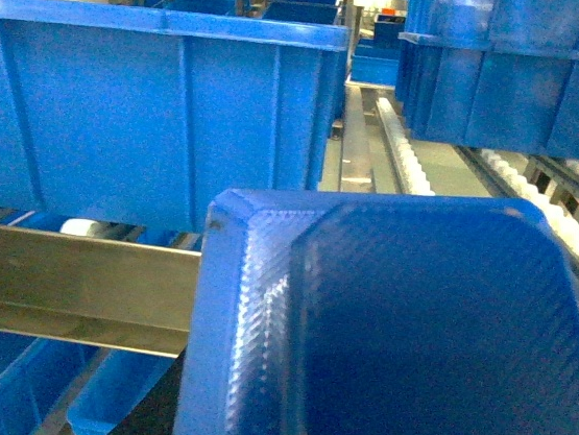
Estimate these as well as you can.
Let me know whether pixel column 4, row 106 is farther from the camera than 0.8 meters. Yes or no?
no
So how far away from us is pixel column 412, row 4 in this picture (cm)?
Close to 86 centimeters.
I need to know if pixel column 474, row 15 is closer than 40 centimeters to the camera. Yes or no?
no
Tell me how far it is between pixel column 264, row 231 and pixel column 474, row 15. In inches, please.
About 28 inches.
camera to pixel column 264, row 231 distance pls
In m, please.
Around 0.07 meters.
